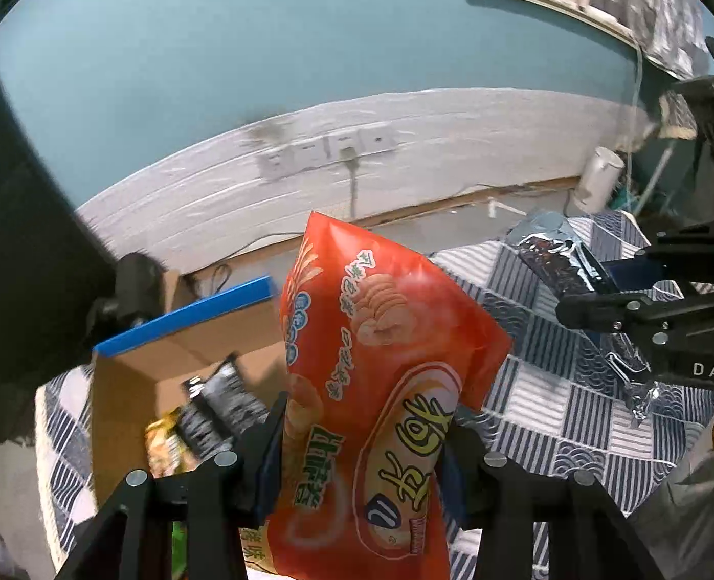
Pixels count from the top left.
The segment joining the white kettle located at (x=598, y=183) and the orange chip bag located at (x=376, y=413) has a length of 120.0 centimetres.
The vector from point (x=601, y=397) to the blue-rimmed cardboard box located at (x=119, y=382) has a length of 56.5 centimetres.
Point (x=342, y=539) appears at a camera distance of 8.0 centimetres.
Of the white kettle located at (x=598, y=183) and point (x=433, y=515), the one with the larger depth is the white kettle located at (x=598, y=183).
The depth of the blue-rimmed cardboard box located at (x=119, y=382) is 26.2 centimetres.
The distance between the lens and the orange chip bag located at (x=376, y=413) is 8.8 centimetres.
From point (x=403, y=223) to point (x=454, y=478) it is 92.2 centimetres.
